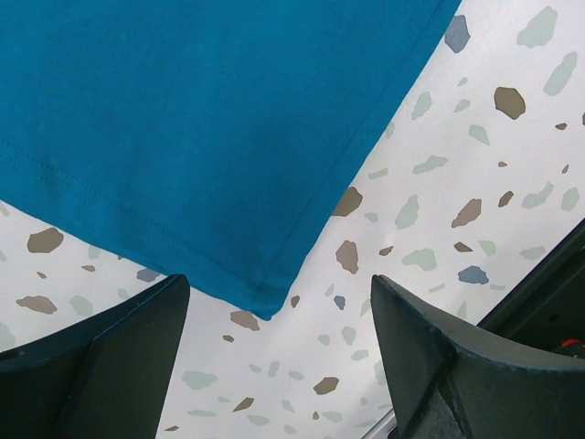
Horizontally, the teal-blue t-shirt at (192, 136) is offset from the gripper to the left.
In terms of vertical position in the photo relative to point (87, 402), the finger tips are further up.
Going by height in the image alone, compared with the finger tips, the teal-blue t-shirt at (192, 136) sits higher.
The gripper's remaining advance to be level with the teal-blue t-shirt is 6.7 cm.
